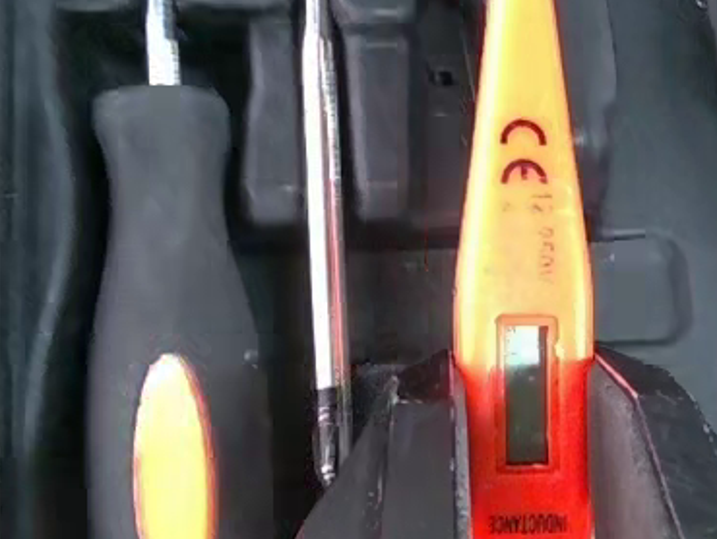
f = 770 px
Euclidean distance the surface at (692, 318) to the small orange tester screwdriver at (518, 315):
2.0 inches
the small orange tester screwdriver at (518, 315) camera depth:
3.4 inches
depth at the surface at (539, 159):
3.5 inches
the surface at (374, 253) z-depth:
4.7 inches
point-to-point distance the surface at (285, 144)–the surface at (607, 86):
1.9 inches
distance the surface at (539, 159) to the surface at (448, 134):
1.2 inches
